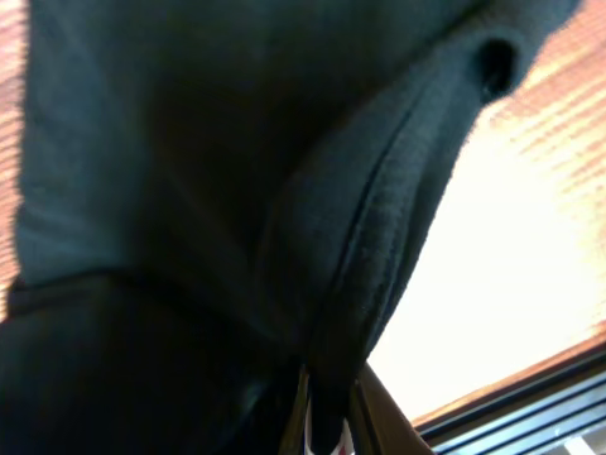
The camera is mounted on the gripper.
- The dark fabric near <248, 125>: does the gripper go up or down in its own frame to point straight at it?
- Up
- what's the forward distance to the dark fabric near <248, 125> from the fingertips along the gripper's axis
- 10.5 centimeters
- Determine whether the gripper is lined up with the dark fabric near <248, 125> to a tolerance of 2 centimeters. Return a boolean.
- False
